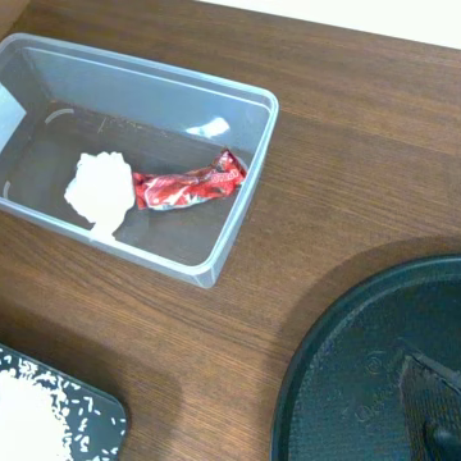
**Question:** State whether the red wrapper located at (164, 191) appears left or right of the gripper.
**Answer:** left

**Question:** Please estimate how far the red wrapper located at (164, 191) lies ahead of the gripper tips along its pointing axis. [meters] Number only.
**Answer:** 0.338

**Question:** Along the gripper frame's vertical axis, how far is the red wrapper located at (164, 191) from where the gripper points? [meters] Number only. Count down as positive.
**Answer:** 0.081

